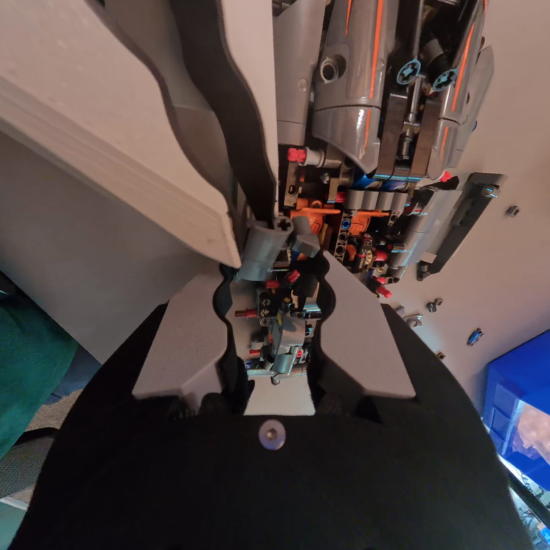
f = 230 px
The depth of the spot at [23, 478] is 272 mm.
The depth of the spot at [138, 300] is 160 mm.
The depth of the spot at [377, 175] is 95 mm.
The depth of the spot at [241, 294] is 179 mm.
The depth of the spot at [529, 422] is 345 mm.
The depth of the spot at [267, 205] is 78 mm.
